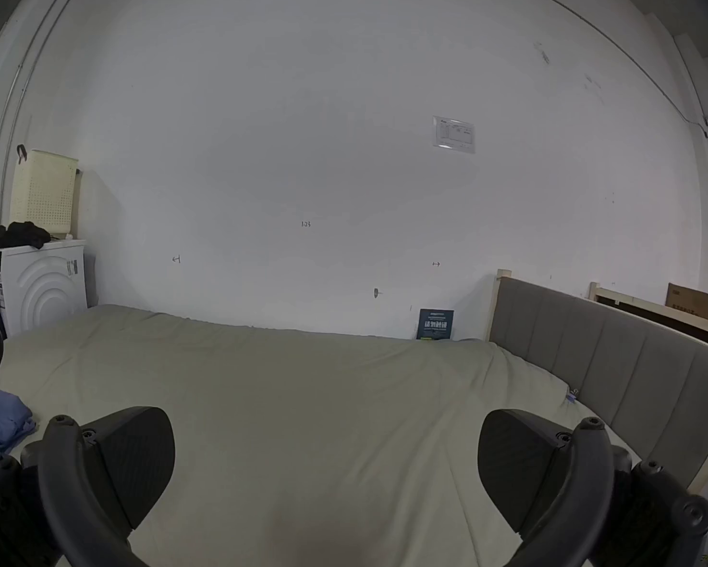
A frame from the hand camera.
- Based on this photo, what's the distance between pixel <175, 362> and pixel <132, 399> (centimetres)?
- 22.9 centimetres.
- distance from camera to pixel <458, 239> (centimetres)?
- 126.0 centimetres.
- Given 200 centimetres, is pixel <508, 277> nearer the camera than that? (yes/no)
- Yes.
